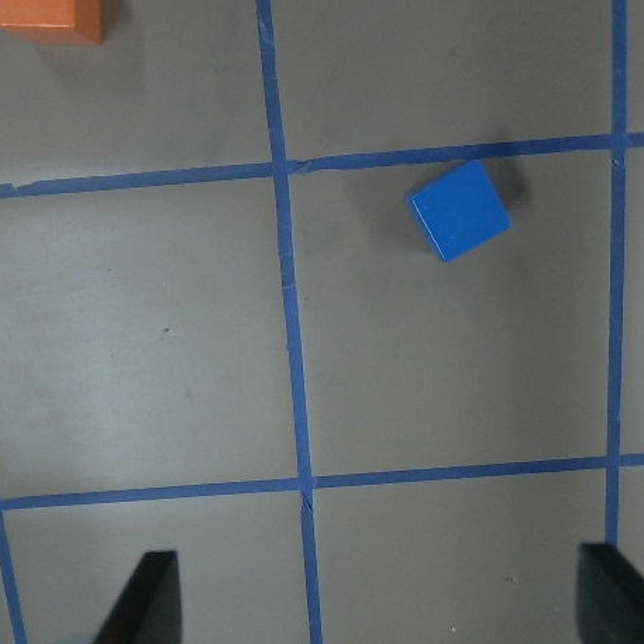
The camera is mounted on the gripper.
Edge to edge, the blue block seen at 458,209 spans 5 centimeters.
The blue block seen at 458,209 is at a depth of 42 centimeters.
